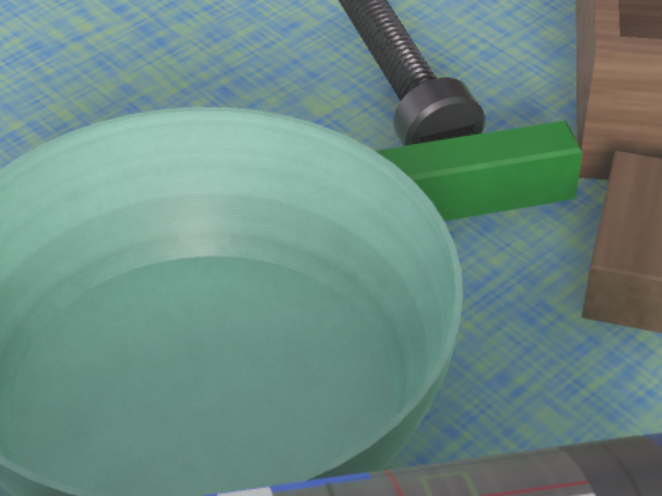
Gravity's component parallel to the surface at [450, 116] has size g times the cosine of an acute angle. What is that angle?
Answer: ~0 degrees
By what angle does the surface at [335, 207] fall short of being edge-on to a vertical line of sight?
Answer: ~20 degrees
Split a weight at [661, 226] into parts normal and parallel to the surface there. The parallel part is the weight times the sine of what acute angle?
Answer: ~0 degrees
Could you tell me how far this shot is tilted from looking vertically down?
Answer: ~45 degrees
